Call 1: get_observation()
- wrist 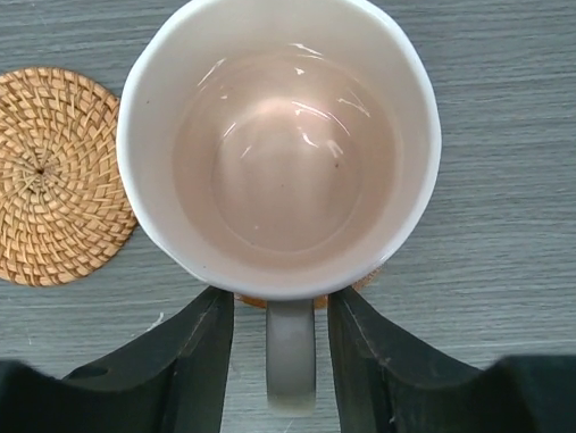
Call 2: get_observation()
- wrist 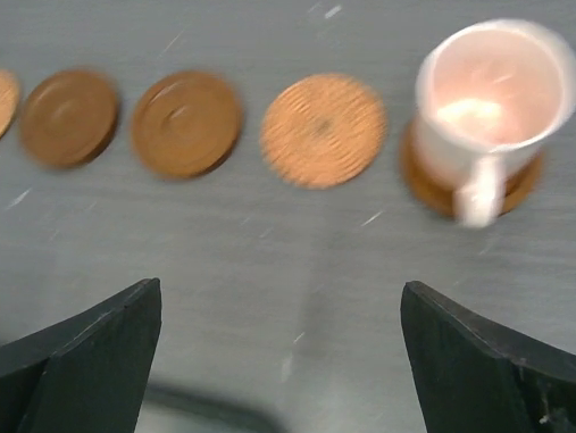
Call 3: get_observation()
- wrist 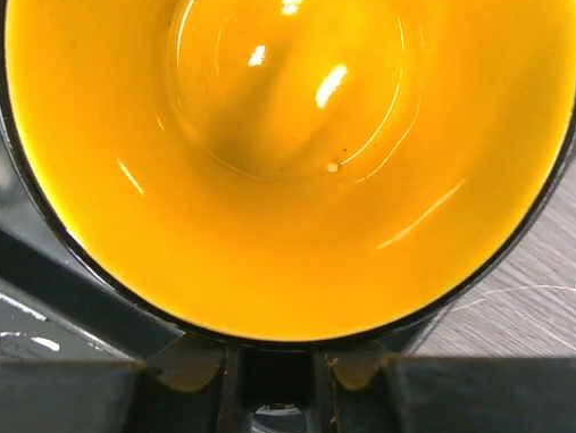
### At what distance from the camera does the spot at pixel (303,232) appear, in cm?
~11.6 cm.

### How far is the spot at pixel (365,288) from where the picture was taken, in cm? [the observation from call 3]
~9.3 cm.

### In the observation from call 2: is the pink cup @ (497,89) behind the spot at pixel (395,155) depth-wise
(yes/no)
No.

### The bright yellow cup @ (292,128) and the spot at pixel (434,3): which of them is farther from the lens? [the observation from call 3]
The bright yellow cup @ (292,128).

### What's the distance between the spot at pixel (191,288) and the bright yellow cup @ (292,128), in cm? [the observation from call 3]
~6.9 cm.

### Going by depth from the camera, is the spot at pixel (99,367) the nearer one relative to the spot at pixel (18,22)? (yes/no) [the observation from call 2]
Yes.

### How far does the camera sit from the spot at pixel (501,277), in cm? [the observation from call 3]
~24.3 cm.

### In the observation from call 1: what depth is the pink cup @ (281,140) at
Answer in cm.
~15.9 cm.

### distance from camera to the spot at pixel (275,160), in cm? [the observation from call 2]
~39.1 cm.

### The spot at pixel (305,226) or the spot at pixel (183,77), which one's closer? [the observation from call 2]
The spot at pixel (305,226).

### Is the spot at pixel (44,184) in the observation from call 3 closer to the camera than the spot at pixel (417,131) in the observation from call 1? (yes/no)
Yes.

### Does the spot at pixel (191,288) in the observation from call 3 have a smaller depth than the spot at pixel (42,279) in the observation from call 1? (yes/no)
Yes.

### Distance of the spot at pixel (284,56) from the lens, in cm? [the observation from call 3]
~13.7 cm.

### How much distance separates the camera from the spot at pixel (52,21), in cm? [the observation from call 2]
~49.9 cm.

